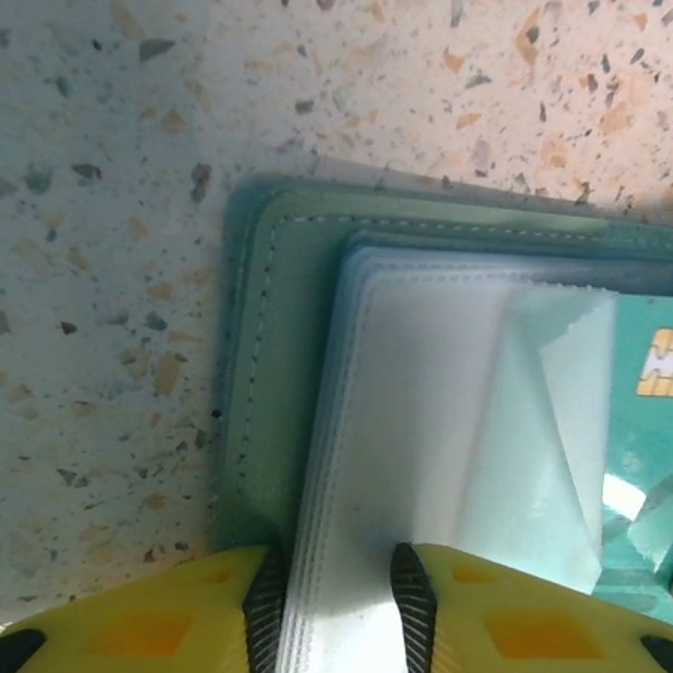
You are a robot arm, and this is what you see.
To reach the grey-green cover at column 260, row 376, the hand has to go left.
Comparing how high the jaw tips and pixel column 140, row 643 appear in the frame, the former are higher.
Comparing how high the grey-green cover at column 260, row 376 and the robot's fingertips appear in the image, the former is higher.
